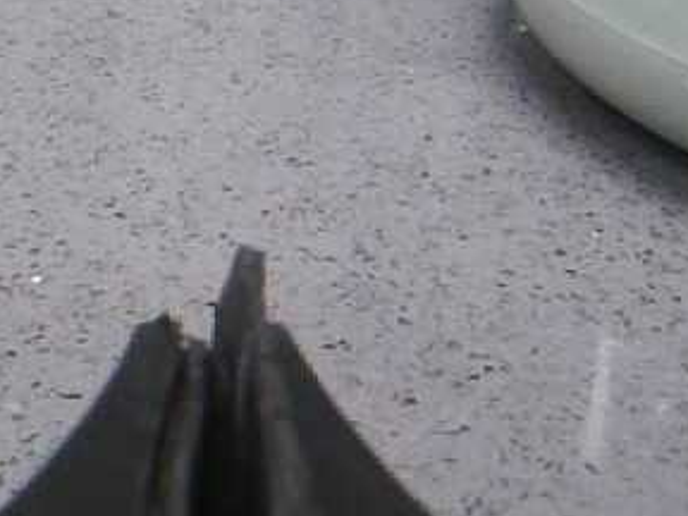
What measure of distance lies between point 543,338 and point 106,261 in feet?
0.302

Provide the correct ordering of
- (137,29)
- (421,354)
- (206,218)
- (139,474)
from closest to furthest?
(139,474) → (421,354) → (206,218) → (137,29)

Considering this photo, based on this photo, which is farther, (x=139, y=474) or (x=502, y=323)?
(x=502, y=323)

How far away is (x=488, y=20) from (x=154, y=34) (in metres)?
0.113

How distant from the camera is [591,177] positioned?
30.6cm

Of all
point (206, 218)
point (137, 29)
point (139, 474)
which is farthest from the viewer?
point (137, 29)

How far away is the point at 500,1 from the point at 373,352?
205 millimetres

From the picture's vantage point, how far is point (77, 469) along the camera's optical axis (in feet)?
0.292

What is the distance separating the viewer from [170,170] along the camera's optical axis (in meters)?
0.282

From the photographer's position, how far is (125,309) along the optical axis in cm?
23.5

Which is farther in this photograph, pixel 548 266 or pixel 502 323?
pixel 548 266

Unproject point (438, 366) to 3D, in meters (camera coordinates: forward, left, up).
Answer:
(0.234, -0.018, -0.021)

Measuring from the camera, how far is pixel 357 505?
0.279 ft

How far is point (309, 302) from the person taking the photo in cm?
24.6

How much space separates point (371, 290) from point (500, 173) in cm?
6.7

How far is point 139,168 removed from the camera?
28.1cm

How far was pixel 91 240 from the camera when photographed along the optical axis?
254 mm

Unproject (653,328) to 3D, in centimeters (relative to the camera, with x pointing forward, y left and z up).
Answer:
(25.5, -6.4, -1.4)

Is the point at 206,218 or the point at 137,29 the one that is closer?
the point at 206,218

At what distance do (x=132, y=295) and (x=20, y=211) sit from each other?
3.9cm

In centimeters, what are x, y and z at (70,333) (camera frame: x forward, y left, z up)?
(22.7, 5.3, -1.5)

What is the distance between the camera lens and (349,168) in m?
0.294

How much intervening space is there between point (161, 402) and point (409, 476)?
0.365 ft
